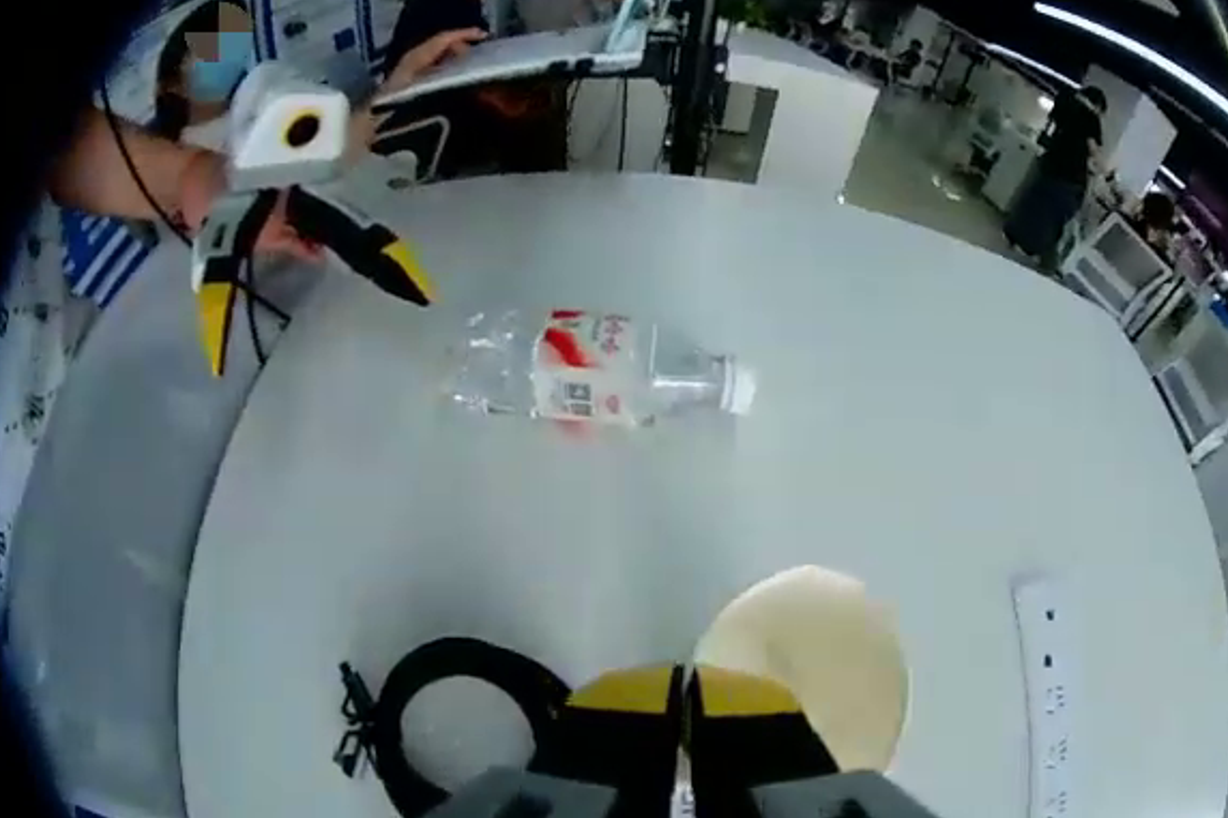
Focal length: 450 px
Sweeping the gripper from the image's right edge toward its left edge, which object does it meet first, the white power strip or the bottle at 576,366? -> The white power strip
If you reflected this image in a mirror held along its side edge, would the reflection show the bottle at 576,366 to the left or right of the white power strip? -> Right
